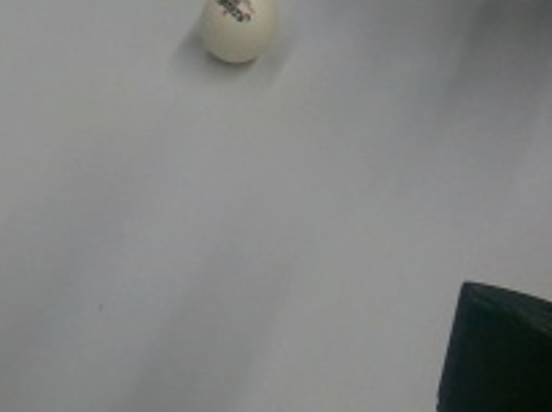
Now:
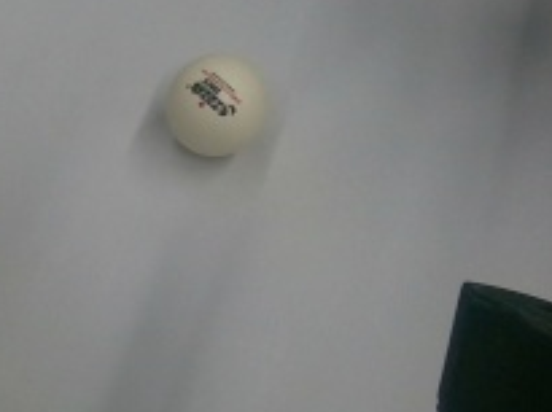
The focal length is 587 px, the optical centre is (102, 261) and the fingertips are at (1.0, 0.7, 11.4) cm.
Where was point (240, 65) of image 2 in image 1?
out of view
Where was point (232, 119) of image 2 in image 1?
[248, 25]
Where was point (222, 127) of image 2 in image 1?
[239, 32]
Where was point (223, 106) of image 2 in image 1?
[240, 14]
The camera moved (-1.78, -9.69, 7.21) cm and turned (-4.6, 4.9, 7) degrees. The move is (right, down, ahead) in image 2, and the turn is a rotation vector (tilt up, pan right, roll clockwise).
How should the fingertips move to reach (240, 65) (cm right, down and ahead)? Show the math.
Match in image 1: out of view, so can't triangulate
Estimated depth ~ 22.5 cm
Right of the camera = (x - centre x) * depth / focal length = (240 - 102) * 22.5 / 587 = 5.3 cm
Down from the camera = (y - centre y) * depth / focal length = (65 - 261) * 22.5 / 587 = -7.5 cm
Offset = (right, down, depth) - fingertips = (5.3, -7.5, 22.5) - (1.0, 0.7, 11.4) = (4.3, -8.2, 11.1) cm
If I closed now, would that point be between the fingertips? no
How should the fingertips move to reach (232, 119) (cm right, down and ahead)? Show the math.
Match in image 1: (248, 25)
Lens distortion: small
With the camera's turn undone = (248, 25) rotated by (4.6, -4.9, -7) degrees = (167, -41)
Shift in y = -41 - 119 = -160 px
Pixels from centre = -41 - 261 = -302 px
Depth = (focal length * move down - pixels from centre * move ahead) / shift = (587 * (-9.69) - (-302) * 7.21) / (-160) = (-5688.03 - (-2177.42)) / (-160) = -3510.61 / (-160) = 21.9 cm
Right of the camera = (x - centre x) * depth / focal length = (232 - 102) * 21.9 / 587 = 4.9 cm
Down from the camera = (y - centre y) * depth / focal length = (119 - 261) * 21.9 / 587 = -5.3 cm
Offset = (right, down, depth) - fingertips = (4.9, -5.3, 21.9) - (1.0, 0.7, 11.4) = (3.9, -6.0, 10.5) cm
If I closed now, would that point be between the fingertips? no
